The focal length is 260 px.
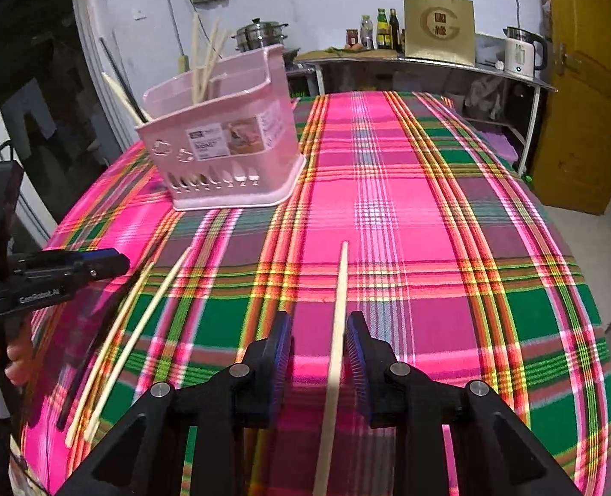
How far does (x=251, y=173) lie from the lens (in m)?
0.228

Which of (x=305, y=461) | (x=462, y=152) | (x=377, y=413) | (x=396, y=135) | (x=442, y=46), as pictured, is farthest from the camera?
(x=442, y=46)

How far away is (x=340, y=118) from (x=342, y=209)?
23.6 centimetres

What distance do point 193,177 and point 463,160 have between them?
28.9 cm

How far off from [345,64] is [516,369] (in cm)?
145.5

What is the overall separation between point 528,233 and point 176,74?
4.974ft

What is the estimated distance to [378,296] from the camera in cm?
15.8

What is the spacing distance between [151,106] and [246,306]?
23.7 centimetres

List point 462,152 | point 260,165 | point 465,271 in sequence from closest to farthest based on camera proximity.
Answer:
point 465,271 < point 260,165 < point 462,152

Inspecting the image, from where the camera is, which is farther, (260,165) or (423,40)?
(423,40)

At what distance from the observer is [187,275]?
20.2cm

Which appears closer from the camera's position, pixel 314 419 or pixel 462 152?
pixel 314 419

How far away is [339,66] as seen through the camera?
113.5 cm

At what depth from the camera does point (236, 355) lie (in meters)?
0.147

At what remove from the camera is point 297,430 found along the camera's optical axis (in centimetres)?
11.1

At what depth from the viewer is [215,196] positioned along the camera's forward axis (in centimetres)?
25.6

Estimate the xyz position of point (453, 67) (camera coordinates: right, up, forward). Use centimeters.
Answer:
(57.7, 72.7, 73.7)

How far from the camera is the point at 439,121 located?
0.326 metres

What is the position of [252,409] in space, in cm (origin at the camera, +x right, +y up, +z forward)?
(-1.6, -4.8, 6.7)

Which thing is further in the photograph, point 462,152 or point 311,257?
point 462,152

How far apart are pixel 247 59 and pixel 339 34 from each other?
135.8 centimetres

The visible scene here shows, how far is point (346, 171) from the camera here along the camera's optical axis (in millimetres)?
262

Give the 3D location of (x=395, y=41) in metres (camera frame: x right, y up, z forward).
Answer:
(0.457, 1.097, 1.014)
